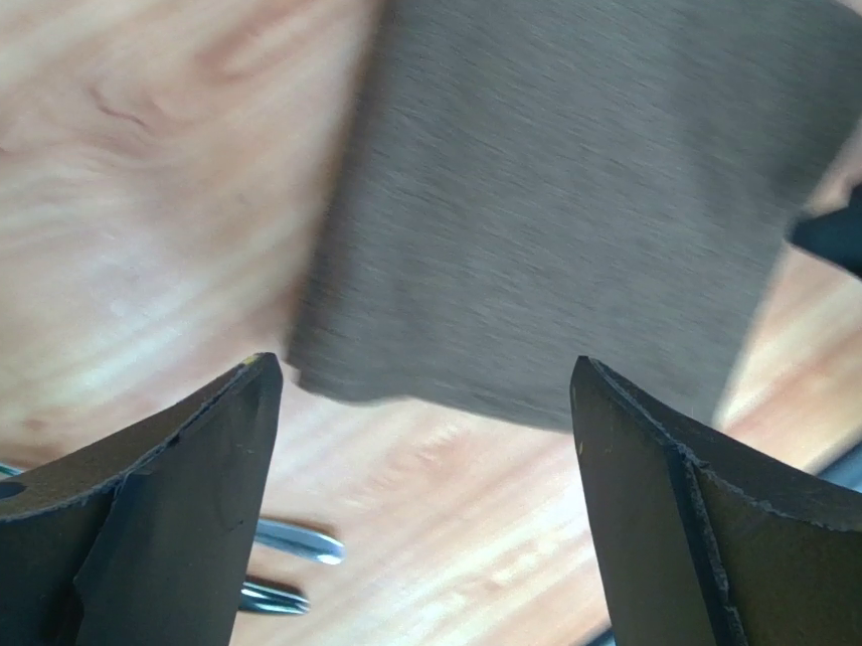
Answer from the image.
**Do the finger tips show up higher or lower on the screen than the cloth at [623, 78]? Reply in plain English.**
The finger tips are lower in the shot.

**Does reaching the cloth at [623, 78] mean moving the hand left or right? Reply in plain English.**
In the photo, the cloth is found to the right of the gripper.

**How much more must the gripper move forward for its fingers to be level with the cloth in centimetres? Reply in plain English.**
Along the tool axis, the cloth sits beyond the tool tip by 18.3cm.

